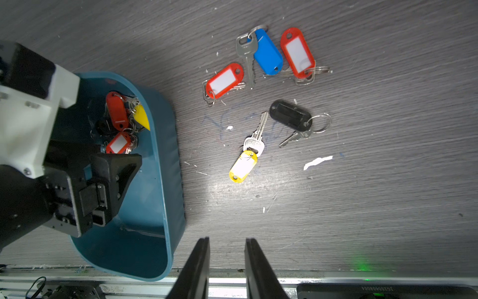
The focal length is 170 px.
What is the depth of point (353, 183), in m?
0.196
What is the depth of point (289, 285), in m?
0.252
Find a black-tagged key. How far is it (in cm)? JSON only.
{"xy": [284, 112], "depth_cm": 19.1}
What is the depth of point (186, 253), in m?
0.290
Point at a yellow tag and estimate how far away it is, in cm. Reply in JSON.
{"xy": [244, 164], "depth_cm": 21.6}
